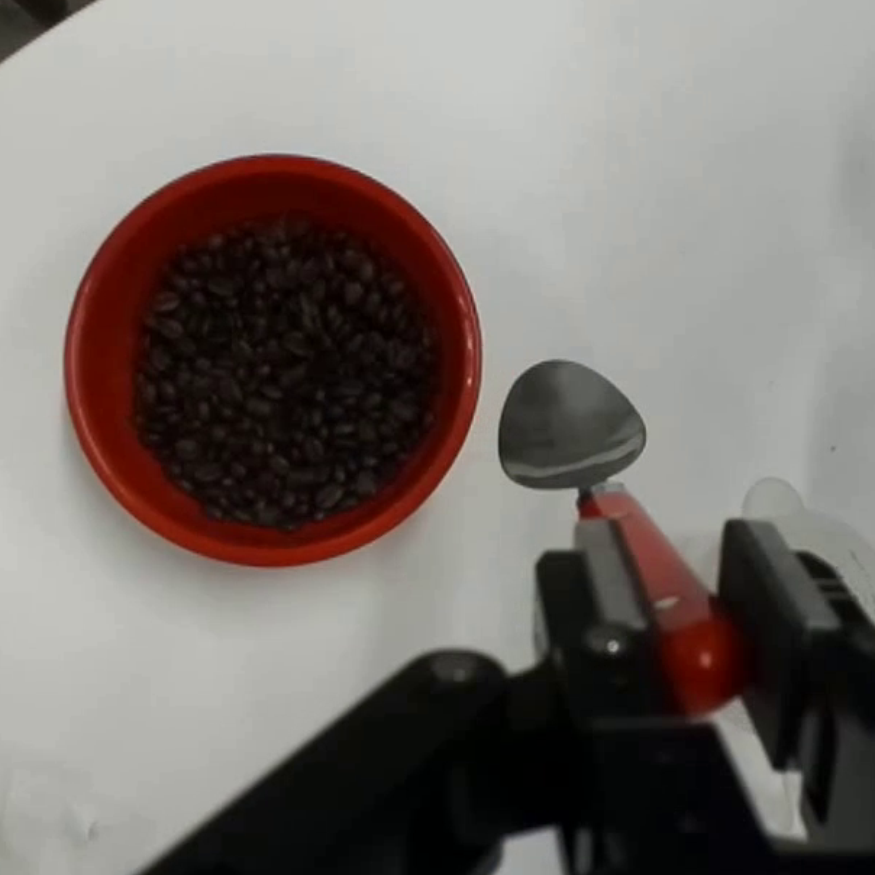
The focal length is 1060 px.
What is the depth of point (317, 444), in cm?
44.8
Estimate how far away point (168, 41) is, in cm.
48.0
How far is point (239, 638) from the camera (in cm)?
46.2
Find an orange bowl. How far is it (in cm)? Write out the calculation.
Location: (267, 186)
Edge pixels: (64, 360), (480, 360)
Size in pixels = 480 - 64 = 416 px
Real size: about 16.1 cm
Depth = focal length * real size / size in pixels = 1060 * 16.1 / 416 = 41.0 cm
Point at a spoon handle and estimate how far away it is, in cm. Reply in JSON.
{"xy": [698, 638], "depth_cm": 13.9}
